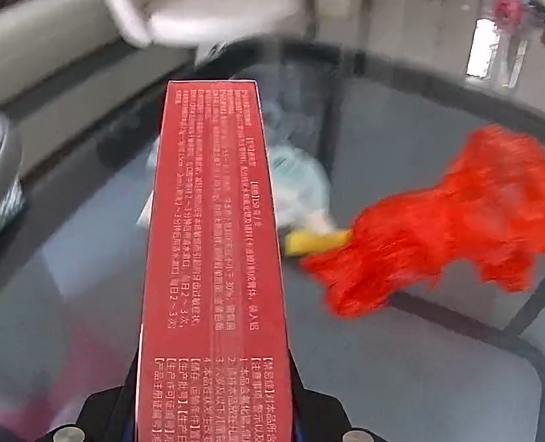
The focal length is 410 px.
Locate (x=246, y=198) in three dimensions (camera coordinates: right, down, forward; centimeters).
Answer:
(-0.8, -0.7, 12.2)

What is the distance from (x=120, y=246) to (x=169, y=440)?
190mm

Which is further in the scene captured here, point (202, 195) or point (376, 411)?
point (376, 411)

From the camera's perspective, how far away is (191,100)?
0.147 meters

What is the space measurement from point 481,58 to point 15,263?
8.910 ft

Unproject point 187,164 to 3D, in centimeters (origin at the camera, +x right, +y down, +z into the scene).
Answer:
(-2.6, -1.8, 12.7)

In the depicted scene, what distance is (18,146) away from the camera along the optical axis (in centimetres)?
29.0

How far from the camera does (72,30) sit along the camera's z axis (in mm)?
730

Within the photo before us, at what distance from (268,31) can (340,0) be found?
169.5 cm

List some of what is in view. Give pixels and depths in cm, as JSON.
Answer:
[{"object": "crumpled red plastic bag", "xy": [463, 227], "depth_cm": 18.3}, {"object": "red box", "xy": [217, 320], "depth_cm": 9.8}]

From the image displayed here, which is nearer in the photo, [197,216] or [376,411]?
[197,216]

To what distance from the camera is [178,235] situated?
0.366ft

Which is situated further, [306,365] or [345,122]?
[345,122]

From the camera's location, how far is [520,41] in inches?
110.26

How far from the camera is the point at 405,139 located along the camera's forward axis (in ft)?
1.225

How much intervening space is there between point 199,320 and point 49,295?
0.552ft

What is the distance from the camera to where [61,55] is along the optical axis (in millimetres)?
726

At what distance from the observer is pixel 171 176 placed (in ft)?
0.405
